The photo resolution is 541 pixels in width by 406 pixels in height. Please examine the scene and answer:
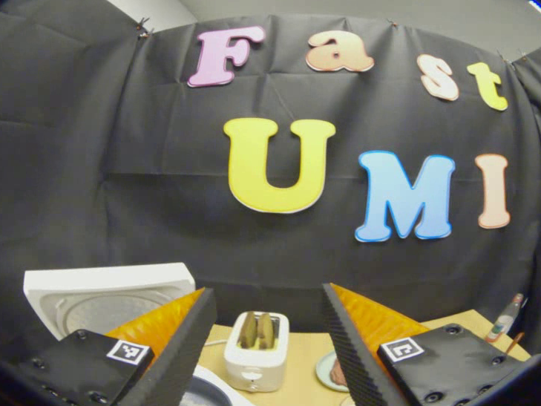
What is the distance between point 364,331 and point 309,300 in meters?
0.741

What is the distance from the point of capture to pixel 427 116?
2.144 feet

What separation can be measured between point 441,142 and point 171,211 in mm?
1002

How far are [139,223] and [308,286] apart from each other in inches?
25.82

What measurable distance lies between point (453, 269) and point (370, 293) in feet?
1.118

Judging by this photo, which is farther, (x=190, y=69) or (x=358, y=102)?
(x=190, y=69)

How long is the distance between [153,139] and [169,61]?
0.423 m

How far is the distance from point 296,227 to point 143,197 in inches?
22.04

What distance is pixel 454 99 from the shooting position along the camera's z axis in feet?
2.024

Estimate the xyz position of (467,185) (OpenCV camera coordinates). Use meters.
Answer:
(0.705, -0.058, 0.626)

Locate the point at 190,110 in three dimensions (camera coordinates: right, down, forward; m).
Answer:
(-0.295, -0.381, 0.774)

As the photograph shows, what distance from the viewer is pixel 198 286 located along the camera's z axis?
0.784 m

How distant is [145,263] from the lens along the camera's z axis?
0.791 metres

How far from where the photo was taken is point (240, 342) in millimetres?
460

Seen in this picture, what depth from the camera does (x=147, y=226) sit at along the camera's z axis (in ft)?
2.581

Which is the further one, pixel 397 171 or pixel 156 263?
pixel 156 263

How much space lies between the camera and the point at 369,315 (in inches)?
4.07

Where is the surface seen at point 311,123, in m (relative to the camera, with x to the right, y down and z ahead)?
(0.134, -0.291, 0.721)

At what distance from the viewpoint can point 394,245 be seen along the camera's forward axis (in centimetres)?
69.8

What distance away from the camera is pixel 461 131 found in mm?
623
